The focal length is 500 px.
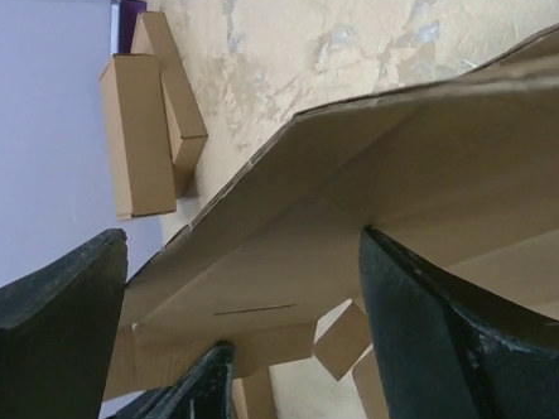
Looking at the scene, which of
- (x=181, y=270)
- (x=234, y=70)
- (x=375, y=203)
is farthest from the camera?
(x=234, y=70)

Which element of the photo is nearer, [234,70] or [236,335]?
[236,335]

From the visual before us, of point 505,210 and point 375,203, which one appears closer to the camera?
point 375,203

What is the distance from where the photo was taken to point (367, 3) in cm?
29.2

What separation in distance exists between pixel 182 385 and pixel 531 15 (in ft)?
0.823

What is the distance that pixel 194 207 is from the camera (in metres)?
0.593

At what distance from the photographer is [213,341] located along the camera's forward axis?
0.959 ft

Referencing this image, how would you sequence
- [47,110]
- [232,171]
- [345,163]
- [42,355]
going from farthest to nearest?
[47,110]
[232,171]
[345,163]
[42,355]

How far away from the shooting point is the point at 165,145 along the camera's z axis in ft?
1.781

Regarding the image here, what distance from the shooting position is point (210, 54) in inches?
19.55

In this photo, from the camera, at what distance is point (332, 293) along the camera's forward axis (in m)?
0.256

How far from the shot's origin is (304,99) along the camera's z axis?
362 mm

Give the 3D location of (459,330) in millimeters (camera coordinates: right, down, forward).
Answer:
(30, 20, 85)

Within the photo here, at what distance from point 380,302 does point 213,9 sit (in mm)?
419

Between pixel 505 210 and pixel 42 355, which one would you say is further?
pixel 505 210

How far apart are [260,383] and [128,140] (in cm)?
28.2

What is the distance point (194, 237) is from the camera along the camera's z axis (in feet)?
0.463

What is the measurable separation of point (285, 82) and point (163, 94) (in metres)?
0.215

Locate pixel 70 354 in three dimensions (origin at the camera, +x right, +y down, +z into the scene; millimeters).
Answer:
(-43, 30, 101)

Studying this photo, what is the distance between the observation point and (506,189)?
0.150 meters

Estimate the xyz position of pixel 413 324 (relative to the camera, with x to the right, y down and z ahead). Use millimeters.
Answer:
(28, 24, 107)

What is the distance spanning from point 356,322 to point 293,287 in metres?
0.097

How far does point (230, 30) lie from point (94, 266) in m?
0.381
